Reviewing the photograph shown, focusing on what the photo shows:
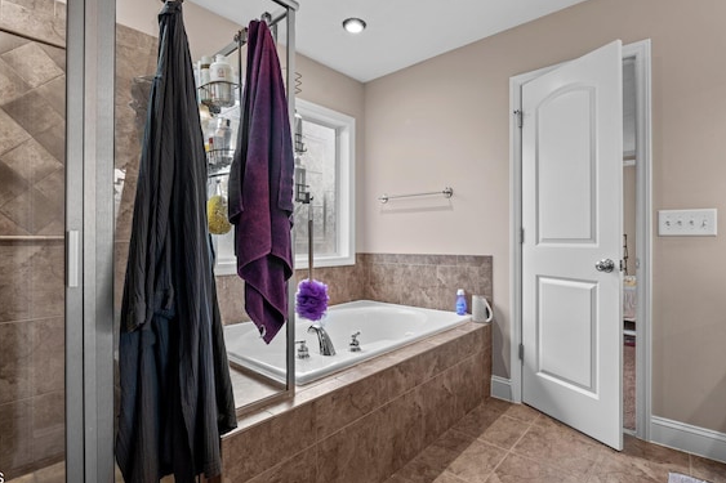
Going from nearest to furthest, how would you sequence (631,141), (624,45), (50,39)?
1. (50,39)
2. (624,45)
3. (631,141)

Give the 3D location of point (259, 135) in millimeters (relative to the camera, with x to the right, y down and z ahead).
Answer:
(-334, -346, 1284)

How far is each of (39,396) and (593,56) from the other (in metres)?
2.60

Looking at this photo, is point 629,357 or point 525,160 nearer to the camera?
point 525,160

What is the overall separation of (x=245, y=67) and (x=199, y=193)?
532 millimetres

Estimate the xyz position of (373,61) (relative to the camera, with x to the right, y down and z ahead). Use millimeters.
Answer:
(82, -1375, 2954)

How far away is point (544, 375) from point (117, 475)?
6.94 ft

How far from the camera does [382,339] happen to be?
2.95 meters

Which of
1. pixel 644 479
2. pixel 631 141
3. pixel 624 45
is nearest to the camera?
pixel 644 479

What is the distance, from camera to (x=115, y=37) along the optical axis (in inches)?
42.2

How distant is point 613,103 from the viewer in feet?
6.18

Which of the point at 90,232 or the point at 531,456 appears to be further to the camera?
the point at 531,456

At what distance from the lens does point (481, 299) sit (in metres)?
2.58

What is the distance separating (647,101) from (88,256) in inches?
97.6

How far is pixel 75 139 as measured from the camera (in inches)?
40.2

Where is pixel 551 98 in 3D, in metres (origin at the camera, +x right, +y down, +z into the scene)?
(1.09, -0.83, 2.23)

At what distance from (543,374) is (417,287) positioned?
105cm

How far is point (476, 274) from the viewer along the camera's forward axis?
2691 mm

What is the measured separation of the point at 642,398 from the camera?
202 cm

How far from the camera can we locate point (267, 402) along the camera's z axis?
139 centimetres

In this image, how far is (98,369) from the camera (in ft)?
3.51

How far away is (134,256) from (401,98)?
253 centimetres

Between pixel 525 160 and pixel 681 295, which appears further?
pixel 525 160
